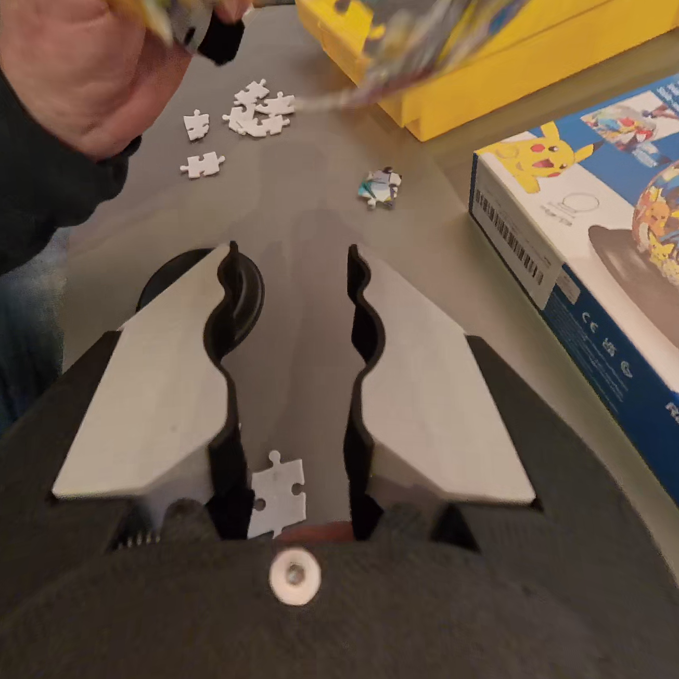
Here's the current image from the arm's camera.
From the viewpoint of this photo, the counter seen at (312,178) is 31 cm away.
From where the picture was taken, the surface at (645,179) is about 20 cm away.
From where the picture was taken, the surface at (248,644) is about 5 cm away.
